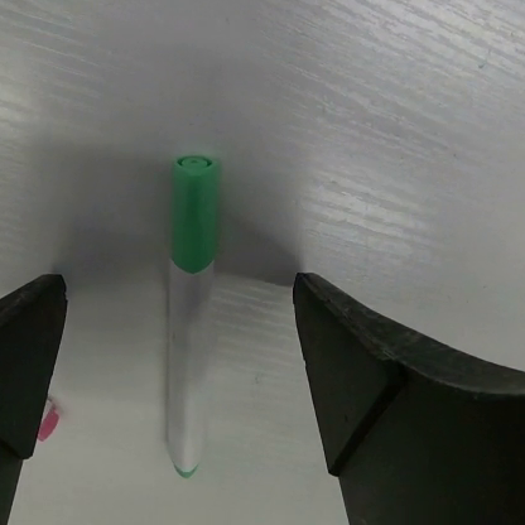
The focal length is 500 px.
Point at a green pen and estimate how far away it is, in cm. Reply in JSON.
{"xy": [196, 174], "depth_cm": 12.8}
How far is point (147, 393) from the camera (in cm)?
17.3
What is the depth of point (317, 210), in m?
0.141
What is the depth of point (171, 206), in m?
0.139
